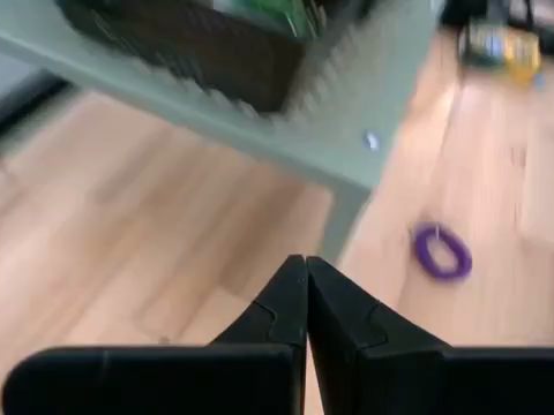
1. Who is nearer to the camera, the surface at (130, 34) or the surface at (495, 317)?
the surface at (130, 34)
2. Estimate the distance from the camera to the surface at (495, 286). In inches, please.
~12.6 inches
3. For the surface at (514, 155) and the surface at (338, 225), which is farther from the camera?
the surface at (514, 155)
4. At what distance from the camera does the surface at (369, 376) appear in inches?
~2.1 inches
